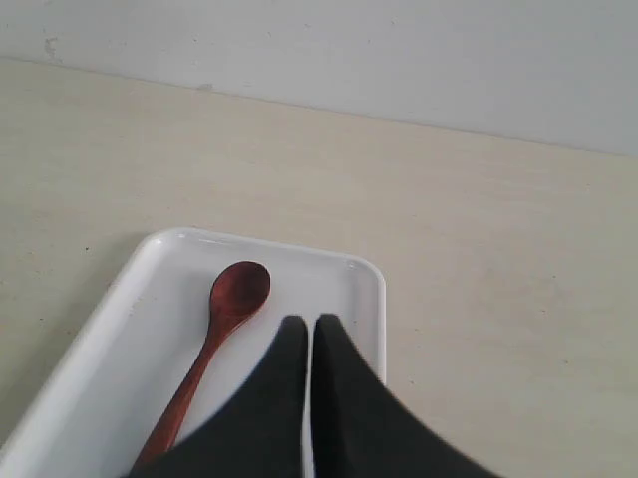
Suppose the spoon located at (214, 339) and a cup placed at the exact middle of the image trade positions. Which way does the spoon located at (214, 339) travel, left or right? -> right
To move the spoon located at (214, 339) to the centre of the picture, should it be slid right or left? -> right
